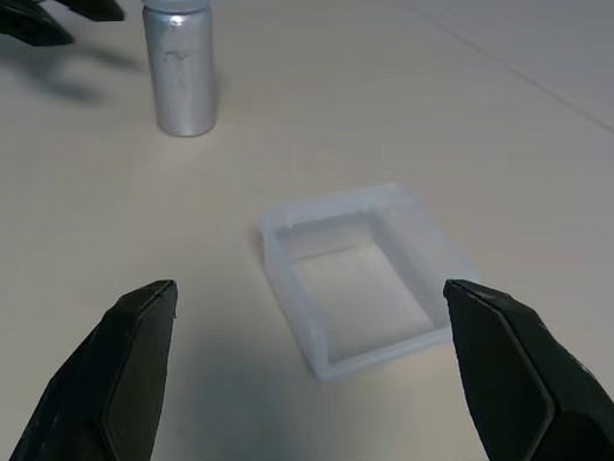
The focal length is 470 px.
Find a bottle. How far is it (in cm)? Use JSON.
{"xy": [180, 66], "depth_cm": 36.9}
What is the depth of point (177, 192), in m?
0.347
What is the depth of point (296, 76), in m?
0.490
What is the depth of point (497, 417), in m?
0.095
